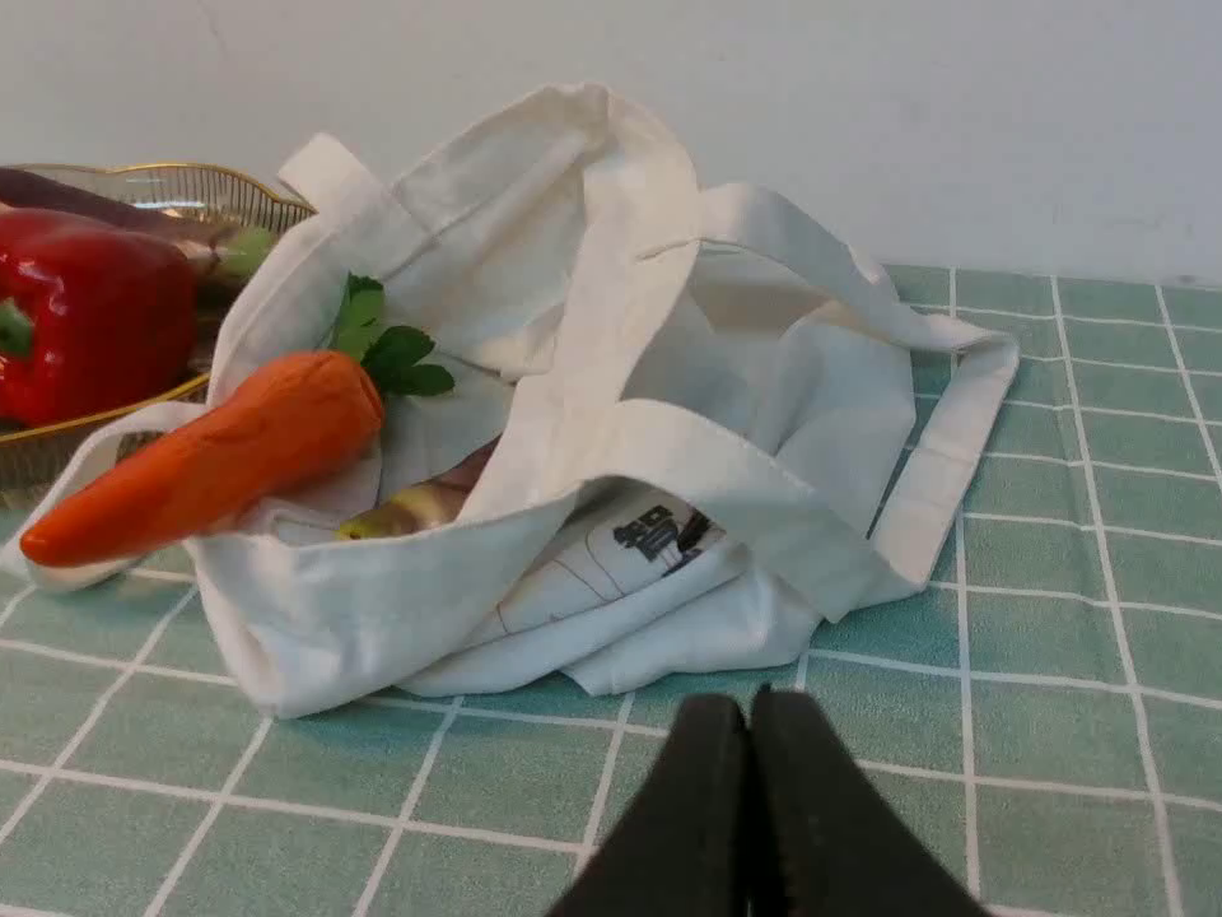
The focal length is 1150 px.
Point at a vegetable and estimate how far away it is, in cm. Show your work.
Location: (60, 320)
Edges: (44, 423), (77, 215)
Apparent span = √((77 - 44)² + (423 - 215)²) = 211 px
Physical span ≈ 7.5 cm
Distance from the camera = focal length · physical span / apparent span = 1150 · 7.5 / 211 = 40.9 cm
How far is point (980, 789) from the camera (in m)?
0.31
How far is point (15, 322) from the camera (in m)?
0.39
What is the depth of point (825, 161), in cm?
55.0
